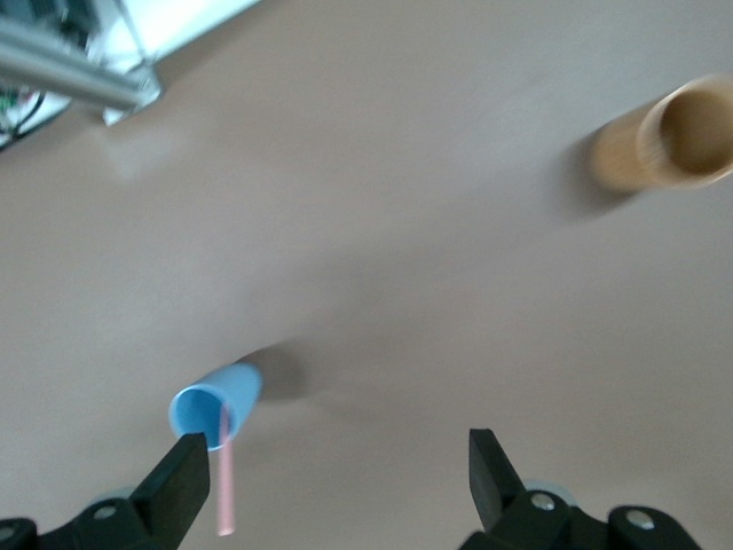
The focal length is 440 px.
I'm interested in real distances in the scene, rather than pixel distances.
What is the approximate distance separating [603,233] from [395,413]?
0.329 metres

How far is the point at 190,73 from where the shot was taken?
1.759 ft

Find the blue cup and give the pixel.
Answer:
[218, 402]

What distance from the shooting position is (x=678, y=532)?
3.62 inches

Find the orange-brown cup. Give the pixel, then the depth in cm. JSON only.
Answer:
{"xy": [670, 144], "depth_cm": 44.1}

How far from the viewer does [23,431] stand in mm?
676

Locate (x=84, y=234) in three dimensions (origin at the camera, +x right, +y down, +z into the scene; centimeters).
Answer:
(-38.9, -5.8, 59.9)

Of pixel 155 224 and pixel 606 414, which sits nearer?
pixel 606 414

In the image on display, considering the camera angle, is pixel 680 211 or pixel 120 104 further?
pixel 120 104

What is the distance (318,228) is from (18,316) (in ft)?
1.556

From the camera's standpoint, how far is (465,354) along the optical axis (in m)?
0.542

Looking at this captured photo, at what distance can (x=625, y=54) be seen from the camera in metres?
0.455

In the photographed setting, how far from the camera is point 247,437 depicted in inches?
24.15

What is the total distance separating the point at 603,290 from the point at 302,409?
400 mm

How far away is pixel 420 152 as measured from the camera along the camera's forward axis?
1.667 feet

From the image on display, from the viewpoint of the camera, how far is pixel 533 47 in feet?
1.538

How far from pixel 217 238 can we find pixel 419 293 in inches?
10.53

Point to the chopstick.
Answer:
(225,487)

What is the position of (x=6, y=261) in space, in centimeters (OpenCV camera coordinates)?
(-51.8, -2.1, 62.6)

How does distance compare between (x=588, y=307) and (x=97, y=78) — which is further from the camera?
(x=588, y=307)
